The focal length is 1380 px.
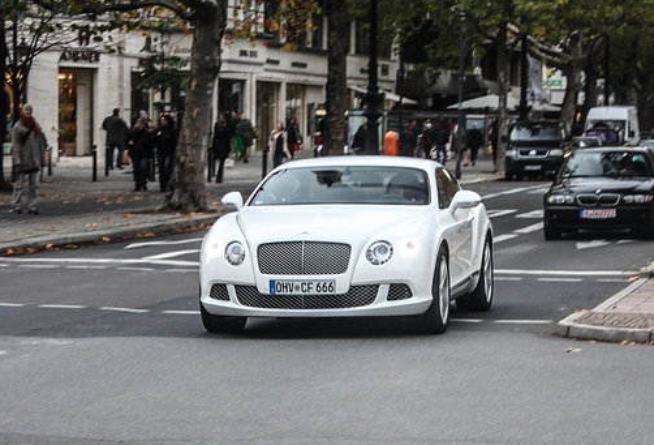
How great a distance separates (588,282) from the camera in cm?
1533

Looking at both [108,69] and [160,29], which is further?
[108,69]

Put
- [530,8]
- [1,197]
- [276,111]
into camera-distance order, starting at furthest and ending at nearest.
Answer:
[276,111] > [530,8] > [1,197]

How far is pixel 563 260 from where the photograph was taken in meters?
18.1

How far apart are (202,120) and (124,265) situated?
8.72 meters

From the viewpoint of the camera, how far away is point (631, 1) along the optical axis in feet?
163

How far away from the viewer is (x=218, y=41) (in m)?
26.0

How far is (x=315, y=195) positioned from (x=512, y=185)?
29965 millimetres

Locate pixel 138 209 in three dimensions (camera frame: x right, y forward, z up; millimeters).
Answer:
(-3660, 26886, 253)

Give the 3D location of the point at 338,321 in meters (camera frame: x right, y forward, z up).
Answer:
(0.10, 11.94, -0.86)

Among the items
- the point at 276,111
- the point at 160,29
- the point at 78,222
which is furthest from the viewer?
the point at 276,111

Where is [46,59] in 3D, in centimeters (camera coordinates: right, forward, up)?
(-945, 4670, 548)

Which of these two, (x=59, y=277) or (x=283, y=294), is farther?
(x=59, y=277)

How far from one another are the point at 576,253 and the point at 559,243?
1.88 metres

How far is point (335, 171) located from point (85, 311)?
276 cm

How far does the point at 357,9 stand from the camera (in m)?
50.3

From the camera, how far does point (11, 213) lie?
25.2 metres

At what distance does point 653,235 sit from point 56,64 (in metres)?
29.9

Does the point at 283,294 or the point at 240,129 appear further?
the point at 240,129

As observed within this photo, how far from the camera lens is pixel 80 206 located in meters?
27.6

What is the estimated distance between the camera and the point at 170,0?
3016cm

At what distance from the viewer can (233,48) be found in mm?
56346

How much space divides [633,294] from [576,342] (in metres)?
2.84
